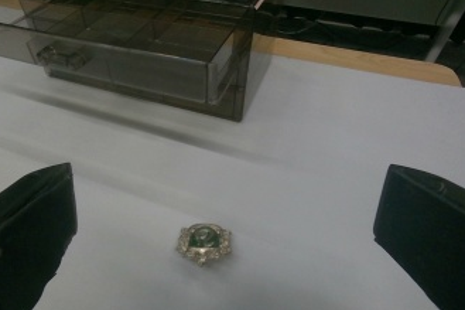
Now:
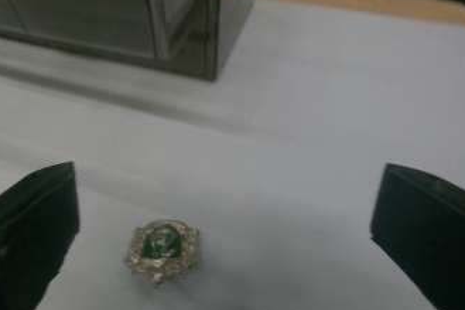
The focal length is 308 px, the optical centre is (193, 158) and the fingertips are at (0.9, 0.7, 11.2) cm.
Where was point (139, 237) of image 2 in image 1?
[186, 233]
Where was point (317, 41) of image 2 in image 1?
[325, 93]
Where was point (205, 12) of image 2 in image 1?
[237, 69]
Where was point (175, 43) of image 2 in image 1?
[220, 93]
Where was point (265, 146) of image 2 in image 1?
[282, 173]
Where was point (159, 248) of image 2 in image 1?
[202, 241]
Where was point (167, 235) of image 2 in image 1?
[207, 233]
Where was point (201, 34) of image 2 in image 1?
[233, 86]
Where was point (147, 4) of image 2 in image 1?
[206, 68]
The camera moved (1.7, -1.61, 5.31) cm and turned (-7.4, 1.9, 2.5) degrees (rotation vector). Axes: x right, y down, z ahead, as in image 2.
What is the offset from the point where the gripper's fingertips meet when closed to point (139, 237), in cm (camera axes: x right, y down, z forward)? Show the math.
Same point in image 1: (186, 233)
Lens distortion: small
With the camera's turn undone = (186, 233) rotated by (7.4, -1.9, -2.5) degrees = (178, 192)
Disparity in y = 192 - 237 = -45 px
Pixels from centre = 192 - 158 = 34 px
Depth = (focal length · move down - pixels from centre · move ahead) / disparity = (308 · (-1.61) - 34 · 5.31) / (-45) = (-495.88 - 180.54) / (-45) = -676.42 / (-45) = 15.0 cm
Right of the camera = (x - centre x) · depth / focal length = (139 - 193) · 15.0 / 308 = -2.6 cm
Down from the camera = (y - centre y) · depth / focal length = (237 - 158) · 15.0 / 308 = 3.8 cm
From the fingertips = (right, down, depth) - fingertips = (-2.6, 3.8, 15.0) - (0.9, 0.7, 11.2) = (-3.5, 3.1, 3.8) cm
Between the fingers? no
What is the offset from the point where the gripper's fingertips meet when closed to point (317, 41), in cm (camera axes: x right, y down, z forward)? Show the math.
Same point in image 1: (325, 93)
Lens distortion: small
With the camera's turn undone = (325, 93) rotated by (7.4, -1.9, -2.5) degrees = (314, 46)
Disparity in y = 46 - 41 = 5 px, too small to triangulate
Depth ≈ 26.5 cm
Right of the camera = (x - centre x) · depth / focal length = (317 - 193) · 26.5 / 308 = 10.7 cm
Down from the camera = (y - centre y) · depth / focal length = (41 - 158) · 26.5 / 308 = -10.1 cm
From the fingertips = (right, down, depth) - fingertips = (10.7, -10.1, 26.5) - (0.9, 0.7, 11.2) = (9.8, -10.8, 15.3) cm
Between the fingers? no
